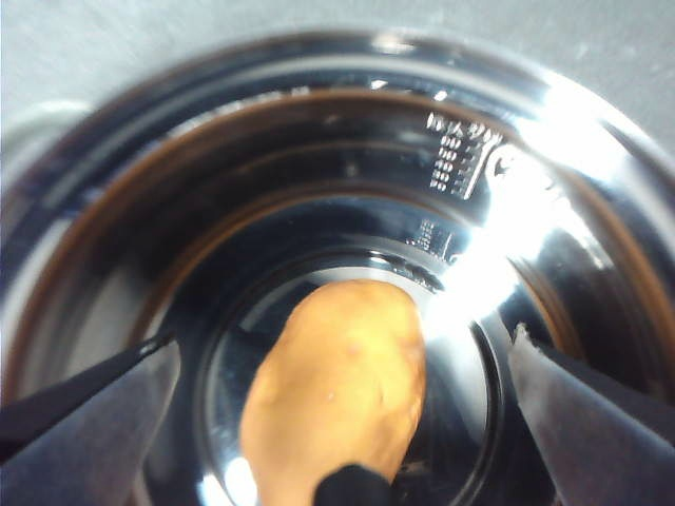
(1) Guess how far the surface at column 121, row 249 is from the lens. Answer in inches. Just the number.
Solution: 7.0
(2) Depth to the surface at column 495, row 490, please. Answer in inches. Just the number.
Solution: 7.5
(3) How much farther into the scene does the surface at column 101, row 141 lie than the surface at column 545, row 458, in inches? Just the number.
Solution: 1.9
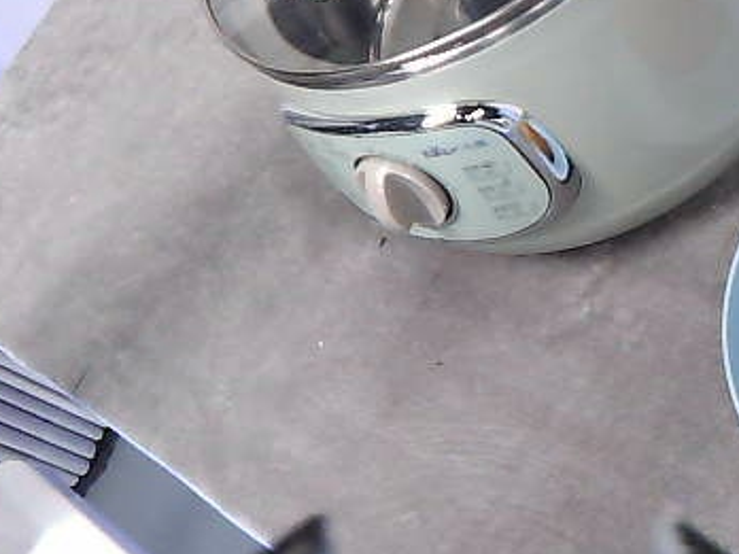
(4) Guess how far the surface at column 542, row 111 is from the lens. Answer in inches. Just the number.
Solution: 12.7
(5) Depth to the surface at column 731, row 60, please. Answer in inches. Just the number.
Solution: 12.9
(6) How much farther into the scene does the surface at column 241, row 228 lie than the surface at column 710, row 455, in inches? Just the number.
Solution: 8.9
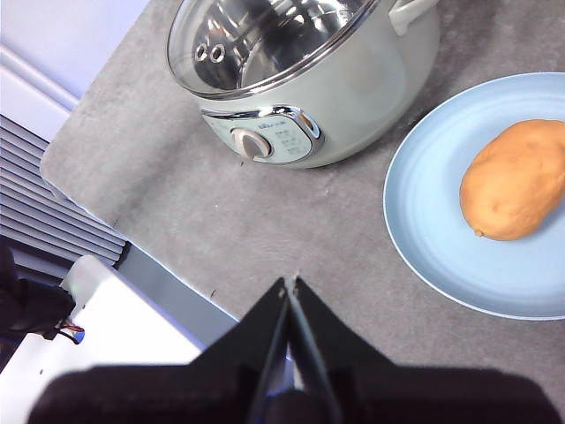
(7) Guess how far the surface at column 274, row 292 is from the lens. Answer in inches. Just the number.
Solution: 4.6
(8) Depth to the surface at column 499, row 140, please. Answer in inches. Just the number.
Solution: 11.2
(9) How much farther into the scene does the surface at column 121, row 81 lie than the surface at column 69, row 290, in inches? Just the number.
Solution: 7.7
